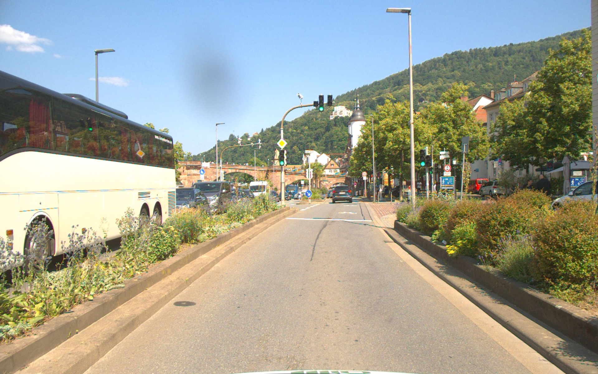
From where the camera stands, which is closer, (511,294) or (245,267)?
(511,294)

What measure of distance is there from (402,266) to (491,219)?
2249 millimetres

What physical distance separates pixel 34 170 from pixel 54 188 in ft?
2.56

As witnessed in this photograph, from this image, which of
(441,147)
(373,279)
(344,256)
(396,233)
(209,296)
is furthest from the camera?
(441,147)

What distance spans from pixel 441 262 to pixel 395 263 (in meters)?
0.93

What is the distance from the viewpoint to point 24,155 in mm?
8318

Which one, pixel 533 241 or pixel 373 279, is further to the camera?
pixel 373 279

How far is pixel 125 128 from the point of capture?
540 inches

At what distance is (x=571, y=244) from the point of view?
5.54 meters

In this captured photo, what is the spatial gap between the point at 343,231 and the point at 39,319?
40.5 feet

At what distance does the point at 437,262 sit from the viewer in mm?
9427

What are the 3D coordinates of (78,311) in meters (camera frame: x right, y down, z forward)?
(-2.27, 1.22, 5.06)

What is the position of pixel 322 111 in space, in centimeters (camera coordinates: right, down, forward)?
(99, -372, 2702)

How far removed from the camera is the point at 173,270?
756cm

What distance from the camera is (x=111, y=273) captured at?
679 cm

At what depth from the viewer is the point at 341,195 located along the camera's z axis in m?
43.6

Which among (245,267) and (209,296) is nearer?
(209,296)

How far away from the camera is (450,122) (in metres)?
45.9

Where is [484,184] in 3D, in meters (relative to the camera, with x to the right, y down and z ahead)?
(18.92, 0.05, 52.64)

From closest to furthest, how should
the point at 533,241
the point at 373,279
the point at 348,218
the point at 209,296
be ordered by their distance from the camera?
1. the point at 533,241
2. the point at 209,296
3. the point at 373,279
4. the point at 348,218

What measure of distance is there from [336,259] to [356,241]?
11.1ft

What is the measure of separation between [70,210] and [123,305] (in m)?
5.19

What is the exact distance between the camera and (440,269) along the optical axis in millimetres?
8890
